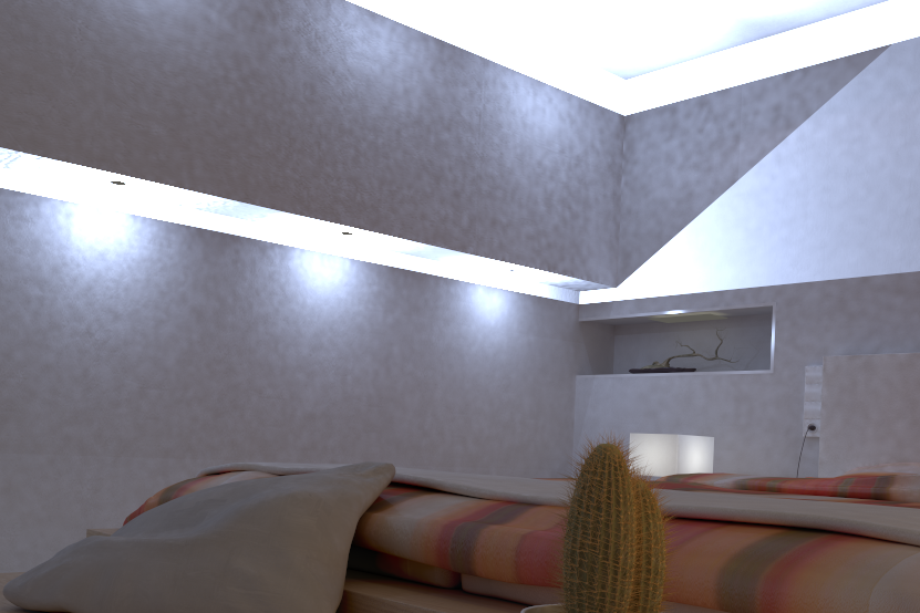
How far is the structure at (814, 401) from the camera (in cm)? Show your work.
Opposite edges: (814, 365), (811, 436)
Real size ≈ 28.8 cm
Size in pixels = √((814 − 811)² + (436 − 365)²) = 71 px
Focal length ≈ 980 px
Distance = focal length × real size / size in pixels = 980 × 28.8 / 71 = 397.5 cm
